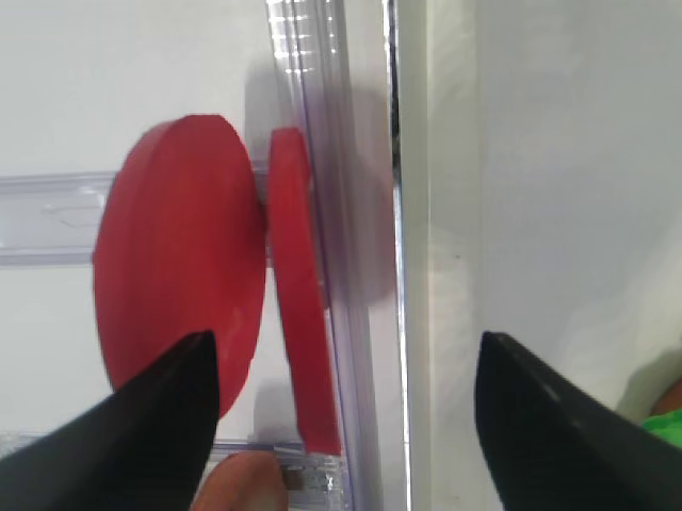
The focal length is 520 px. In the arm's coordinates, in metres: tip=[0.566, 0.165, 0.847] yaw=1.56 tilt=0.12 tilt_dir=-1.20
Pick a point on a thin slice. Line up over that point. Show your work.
Thin slice: at (298, 318)
Spot straight below the gripper: (346, 352)
Error right in the image ~ -0.009 m
Error up in the image ~ 0.016 m
Image right, in the arm's axes = (cos(yaw), sin(yaw)) = (cos(1.56), sin(1.56)) = (0.011, 1.000)
Image up, in the arm's axes = (-sin(yaw), cos(yaw)) = (-1.000, 0.011)
Move = error right * image right + error up * image up = -0.009 * (0.011, 1.000) + 0.016 * (-1.000, 0.011) = (-0.016, -0.009) m
Goal = tip + move = (0.566, 0.165) + (-0.016, -0.009) = (0.550, 0.156) m
Distance to move = sqrt((-0.016)**2 + (-0.009)**2) = 0.018 m
Lined up before the move (within 0.02 m)? 0.018 < 0.02, so yes
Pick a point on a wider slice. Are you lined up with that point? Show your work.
Wider slice: at (176, 266)
Spot straight below the gripper: (346, 352)
Error right in the image ~ -0.036 m
Error up in the image ~ 0.023 m
Image right, in the arm's axes = (cos(yaw), sin(yaw)) = (cos(1.56), sin(1.56)) = (0.011, 1.000)
Image up, in the arm's axes = (-sin(yaw), cos(yaw)) = (-1.000, 0.011)
Move = error right * image right + error up * image up = -0.036 * (0.011, 1.000) + 0.023 * (-1.000, 0.011) = (-0.023, -0.036) m
Goal = tip + move = (0.566, 0.165) + (-0.023, -0.036) = (0.543, 0.129) m
Distance to move = sqrt((-0.023)**2 + (-0.036)**2) = 0.043 m
Lined up (within 0.02 m)? 0.043 >= 0.02, so no
